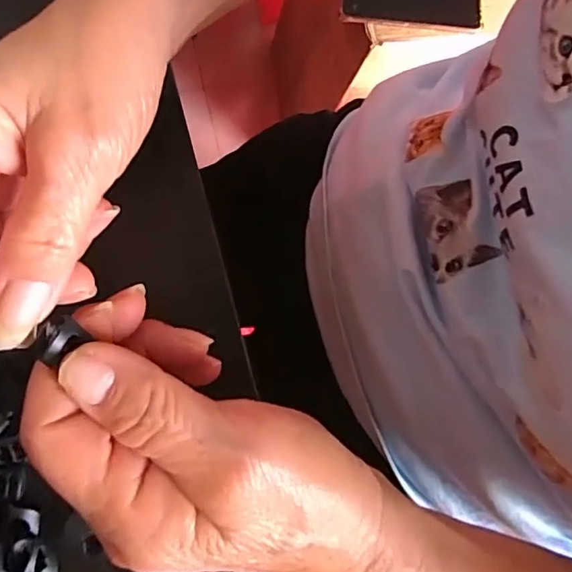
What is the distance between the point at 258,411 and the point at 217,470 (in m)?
0.023

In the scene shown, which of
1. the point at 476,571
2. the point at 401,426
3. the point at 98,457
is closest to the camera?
the point at 98,457

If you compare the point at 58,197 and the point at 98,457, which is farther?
the point at 98,457

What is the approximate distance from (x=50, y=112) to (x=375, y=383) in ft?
0.892

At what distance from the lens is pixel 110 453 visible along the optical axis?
16.6cm

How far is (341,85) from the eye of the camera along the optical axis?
0.691 metres

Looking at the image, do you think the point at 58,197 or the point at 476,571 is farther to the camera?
the point at 476,571

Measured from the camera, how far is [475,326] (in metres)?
0.292

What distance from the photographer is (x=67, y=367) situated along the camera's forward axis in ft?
0.523

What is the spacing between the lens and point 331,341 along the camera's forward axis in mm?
383

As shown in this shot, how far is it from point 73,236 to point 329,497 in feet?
0.353

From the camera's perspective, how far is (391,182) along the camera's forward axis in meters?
0.328

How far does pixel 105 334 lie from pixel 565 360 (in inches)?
6.88

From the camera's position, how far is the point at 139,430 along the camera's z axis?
16.3 cm

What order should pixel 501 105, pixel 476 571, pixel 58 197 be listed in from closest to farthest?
pixel 58 197
pixel 476 571
pixel 501 105

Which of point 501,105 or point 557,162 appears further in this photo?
point 501,105

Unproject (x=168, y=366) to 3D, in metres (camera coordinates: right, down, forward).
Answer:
(-0.046, 0.027, 0.206)

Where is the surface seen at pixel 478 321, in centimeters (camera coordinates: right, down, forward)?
(8.8, 1.1, 29.0)

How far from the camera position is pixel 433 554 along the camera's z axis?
20.5 cm

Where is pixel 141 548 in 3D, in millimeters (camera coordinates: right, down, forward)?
(-43, 69, 164)

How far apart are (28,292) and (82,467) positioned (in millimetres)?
53

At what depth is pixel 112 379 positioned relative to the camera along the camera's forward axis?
16.4 centimetres

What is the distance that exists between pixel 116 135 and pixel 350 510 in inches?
5.26
